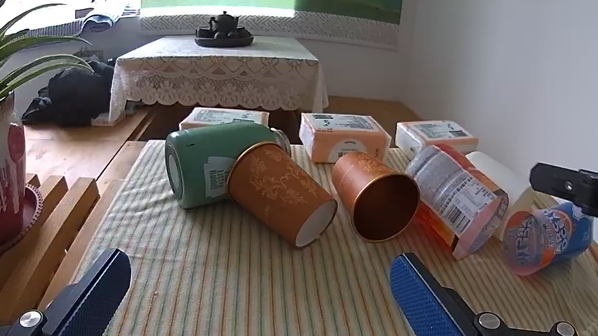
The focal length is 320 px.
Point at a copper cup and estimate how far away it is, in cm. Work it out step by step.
Location: (381, 200)
Opposite edges: (354, 229), (387, 165)
Size in pixels = √((387 - 354)² + (229 - 165)²) = 72 px
True size ≈ 6.6 cm
Distance from the camera = focal length · true size / size in pixels = 320 · 6.6 / 72 = 29.3 cm
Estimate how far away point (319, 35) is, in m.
1.626
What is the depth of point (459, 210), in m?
0.235
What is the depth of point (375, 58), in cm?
169.3
